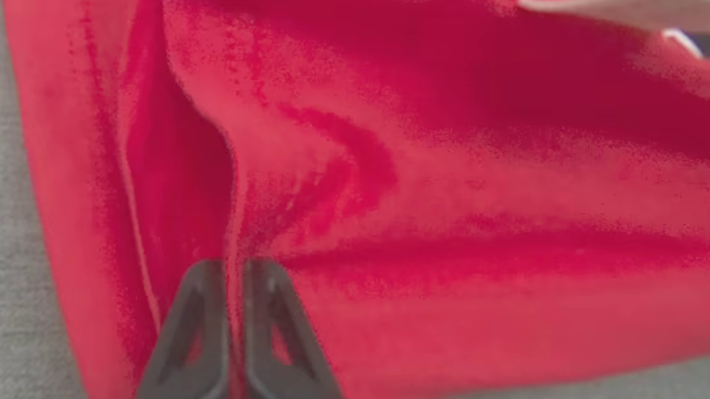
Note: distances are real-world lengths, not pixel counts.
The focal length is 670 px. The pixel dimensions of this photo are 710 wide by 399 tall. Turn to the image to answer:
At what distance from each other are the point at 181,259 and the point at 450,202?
5.8 cm

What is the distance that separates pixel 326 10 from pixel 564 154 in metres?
0.065

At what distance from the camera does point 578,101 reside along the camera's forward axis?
0.163 m

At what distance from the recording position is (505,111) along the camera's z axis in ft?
0.526

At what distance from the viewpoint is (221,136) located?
0.126 meters

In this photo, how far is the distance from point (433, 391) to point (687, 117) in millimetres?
91

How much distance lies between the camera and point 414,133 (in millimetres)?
150

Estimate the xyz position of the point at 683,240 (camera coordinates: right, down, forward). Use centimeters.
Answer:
(7.6, 1.0, 16.9)

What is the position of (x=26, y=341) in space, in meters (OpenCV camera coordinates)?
(-0.057, 0.025, 0.109)

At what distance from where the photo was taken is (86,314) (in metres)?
0.112

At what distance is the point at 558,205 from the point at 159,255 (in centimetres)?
8.9

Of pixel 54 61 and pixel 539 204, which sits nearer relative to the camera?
pixel 54 61

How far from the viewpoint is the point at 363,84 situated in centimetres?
14.8

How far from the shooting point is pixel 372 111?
147 millimetres

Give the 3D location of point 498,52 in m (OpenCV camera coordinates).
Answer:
(0.030, -0.032, 0.152)

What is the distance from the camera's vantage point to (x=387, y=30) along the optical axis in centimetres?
14.6

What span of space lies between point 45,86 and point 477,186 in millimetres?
93

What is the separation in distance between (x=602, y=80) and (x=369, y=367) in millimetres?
85

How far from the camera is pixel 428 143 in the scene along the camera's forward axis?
150mm
